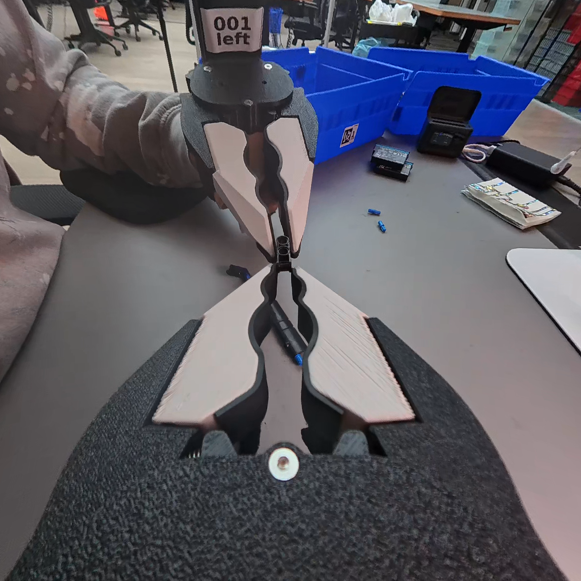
Prompt: Tell which is farther away: the spot at pixel (54,28) or the spot at pixel (359,422).
Response: The spot at pixel (54,28)

Prompt: In the actual world, the spot at pixel (115,48) is how far from the spot at pixel (359,422)? Use centimetres. Round it.
Response: 510 centimetres

Prompt: which of the spot at pixel (246,100) and the spot at pixel (115,48) does the camera see from farther away
Response: The spot at pixel (115,48)

Prompt: nearer the camera? the spot at pixel (315,66) or the spot at pixel (235,400)
Response: The spot at pixel (235,400)

Prompt: Please compute the straight-line distance between the spot at pixel (28,42) and the spot at pixel (235,400). Use centimetres. Round it.
Response: 40 centimetres

Prompt: How far off is the spot at pixel (246,100) from the spot at pixel (315,66)? Use centimetres. Round it.
Response: 50 centimetres

